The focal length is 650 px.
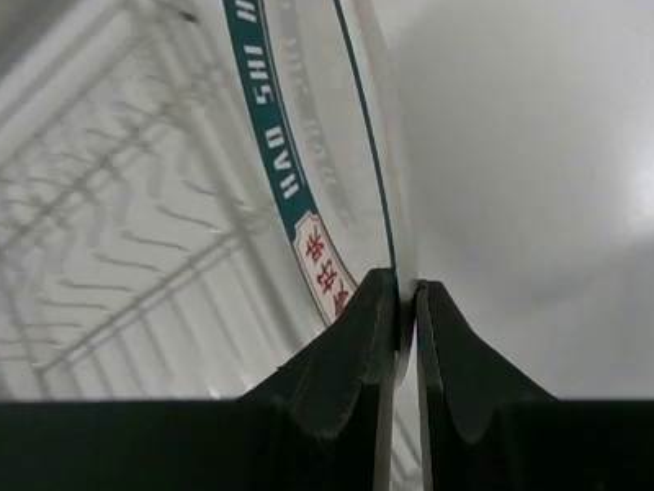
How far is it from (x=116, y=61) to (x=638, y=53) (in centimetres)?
41.4

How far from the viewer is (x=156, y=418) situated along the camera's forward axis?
0.04 metres

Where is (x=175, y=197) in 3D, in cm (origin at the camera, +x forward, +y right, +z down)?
(51.9, -11.6, -3.8)

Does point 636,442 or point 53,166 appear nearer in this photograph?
point 636,442

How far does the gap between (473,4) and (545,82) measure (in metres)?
0.07

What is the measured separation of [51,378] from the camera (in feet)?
1.95

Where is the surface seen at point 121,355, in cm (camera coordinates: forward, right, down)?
(55.0, -16.3, 8.8)

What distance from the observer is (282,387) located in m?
0.09

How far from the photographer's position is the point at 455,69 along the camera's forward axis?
39.6 centimetres

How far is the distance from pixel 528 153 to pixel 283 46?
8.12 inches

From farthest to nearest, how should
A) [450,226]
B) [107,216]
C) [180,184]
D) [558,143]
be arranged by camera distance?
[107,216] → [180,184] → [450,226] → [558,143]

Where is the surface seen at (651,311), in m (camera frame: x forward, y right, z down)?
(0.338, 0.179, 0.037)

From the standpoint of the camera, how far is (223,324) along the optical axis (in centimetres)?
49.5

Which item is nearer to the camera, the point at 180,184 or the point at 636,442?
the point at 636,442

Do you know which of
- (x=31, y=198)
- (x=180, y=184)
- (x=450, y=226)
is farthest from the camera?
(x=31, y=198)

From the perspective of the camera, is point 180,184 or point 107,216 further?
point 107,216

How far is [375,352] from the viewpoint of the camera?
102 mm

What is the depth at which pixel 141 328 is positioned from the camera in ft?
1.77

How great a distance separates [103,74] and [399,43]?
277 millimetres

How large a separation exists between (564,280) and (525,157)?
7.6 cm

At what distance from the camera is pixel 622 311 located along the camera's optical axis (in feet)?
1.14

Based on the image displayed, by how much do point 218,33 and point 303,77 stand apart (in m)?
0.30

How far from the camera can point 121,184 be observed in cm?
55.1
